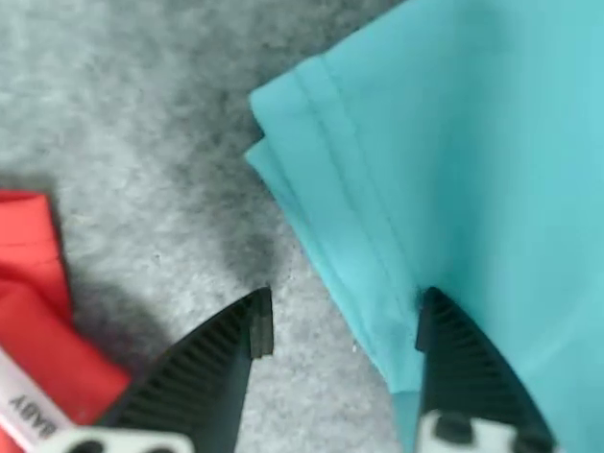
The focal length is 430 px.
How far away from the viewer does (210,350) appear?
0.329ft

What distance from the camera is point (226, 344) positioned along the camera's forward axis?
0.103 m

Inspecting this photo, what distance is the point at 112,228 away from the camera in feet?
0.380

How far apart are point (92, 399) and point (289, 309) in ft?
0.183

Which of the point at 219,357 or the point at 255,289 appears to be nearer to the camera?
the point at 219,357

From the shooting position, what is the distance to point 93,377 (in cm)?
10.7

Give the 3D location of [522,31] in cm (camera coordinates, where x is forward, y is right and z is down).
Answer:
(10.0, 5.1, -4.5)

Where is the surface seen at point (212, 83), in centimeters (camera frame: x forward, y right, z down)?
(10.2, -2.1, -3.4)

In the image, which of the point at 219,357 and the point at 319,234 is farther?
the point at 319,234

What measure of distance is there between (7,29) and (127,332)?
0.084 m

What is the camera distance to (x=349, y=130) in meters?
0.108

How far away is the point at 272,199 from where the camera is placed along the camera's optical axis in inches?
4.52

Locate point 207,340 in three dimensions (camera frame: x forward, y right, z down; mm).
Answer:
(103, -22, 27)

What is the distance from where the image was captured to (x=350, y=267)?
124 mm

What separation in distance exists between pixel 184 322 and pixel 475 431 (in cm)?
8.5

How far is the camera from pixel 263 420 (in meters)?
0.149

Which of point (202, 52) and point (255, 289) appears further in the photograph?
point (255, 289)

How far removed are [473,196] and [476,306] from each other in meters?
0.032

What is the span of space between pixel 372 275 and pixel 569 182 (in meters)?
0.058

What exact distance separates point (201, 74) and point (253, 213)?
0.037m

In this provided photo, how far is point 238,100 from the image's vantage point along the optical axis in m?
0.104
